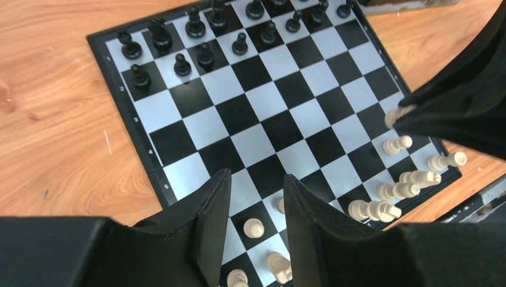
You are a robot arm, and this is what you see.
How should I move, left or right, to get my gripper in line with the pawn seen at 239,46?
Left

How far does the hand need to go straight ahead to be even with the pawn seen at 239,46? (in cm) Round it. Write numbers in words.
Fifteen centimetres

